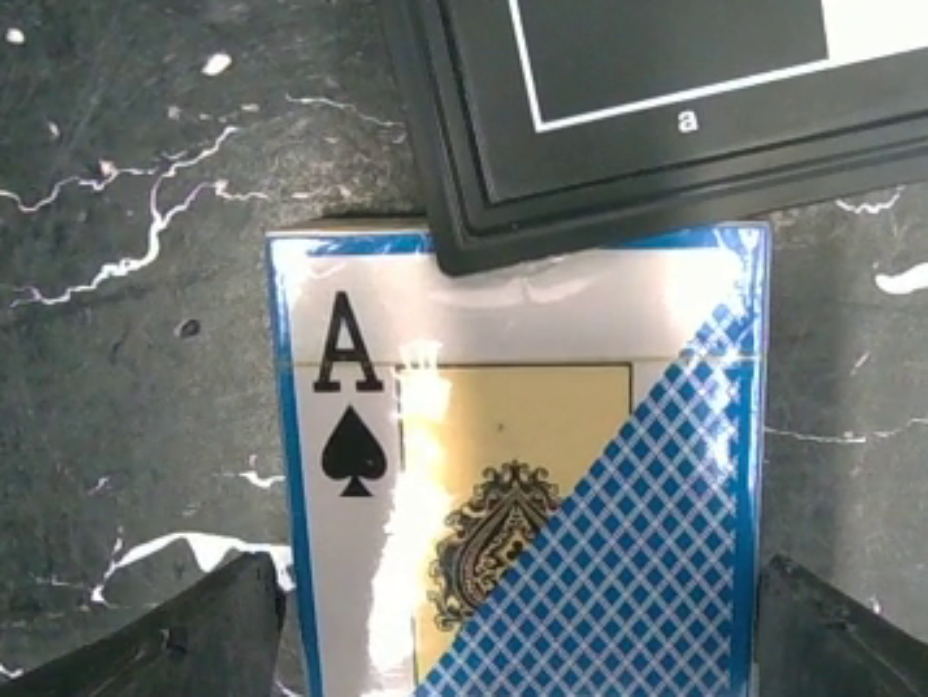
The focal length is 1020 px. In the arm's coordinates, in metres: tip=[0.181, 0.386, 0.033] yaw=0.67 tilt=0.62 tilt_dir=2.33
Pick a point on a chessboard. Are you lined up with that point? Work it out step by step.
Chessboard: at (666, 19)
Spot straight below the gripper: (511, 580)
Offset right in the picture ~ 0.019 m
Offset up in the picture ~ 0.076 m
Picture right, in the arm's axes = (cos(yaw), sin(yaw)) = (cos(0.67), sin(0.67)) = (0.784, 0.621)
Picture up, in the arm's axes = (-sin(yaw), cos(yaw)) = (-0.621, 0.784)
Move = offset right * picture right + offset up * picture up = 0.019 * (0.784, 0.621) + 0.076 * (-0.621, 0.784) = (-0.032, 0.071) m
Target = tip + move = (0.181, 0.386) + (-0.032, 0.071) = (0.149, 0.457) m
Length of the move = sqrt((-0.032)**2 + 0.071**2) = 0.078 m
Lined up (within 0.02 m)? 0.078 >= 0.02, so no
